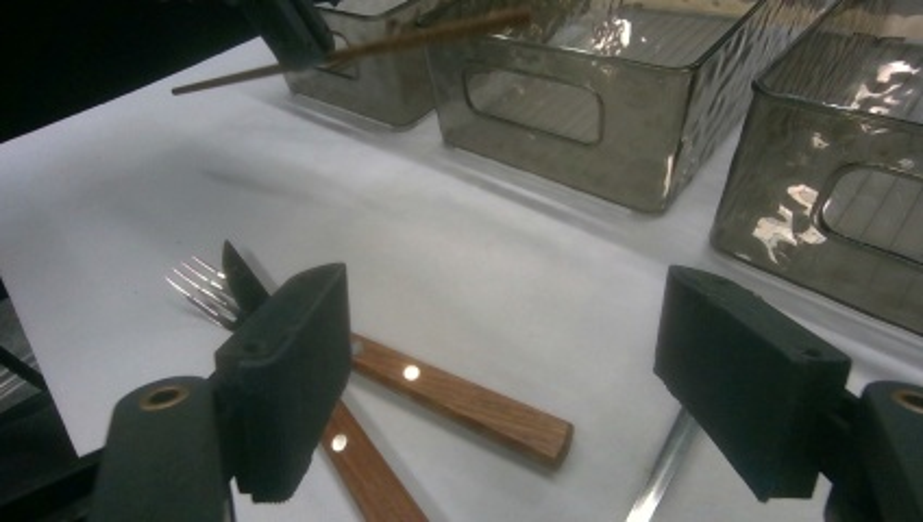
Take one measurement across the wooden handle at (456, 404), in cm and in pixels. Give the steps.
Actual size: about 1.5 cm
Edges: (450, 419), (467, 381)
Size in pixels = sqrt((467 - 450)^2 + (419 - 381)^2) = 42 px
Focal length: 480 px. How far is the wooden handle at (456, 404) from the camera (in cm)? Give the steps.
Distance = focal length * actual size / size in pixels = 480 * 1.5 / 42 = 17.1 cm
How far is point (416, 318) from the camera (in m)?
0.213
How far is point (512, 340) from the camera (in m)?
0.198
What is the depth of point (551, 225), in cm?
24.3
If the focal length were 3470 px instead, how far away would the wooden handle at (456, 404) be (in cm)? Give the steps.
Distance = focal length * actual size / size in pixels = 3470 * 1.5 / 42 = 123.9 cm
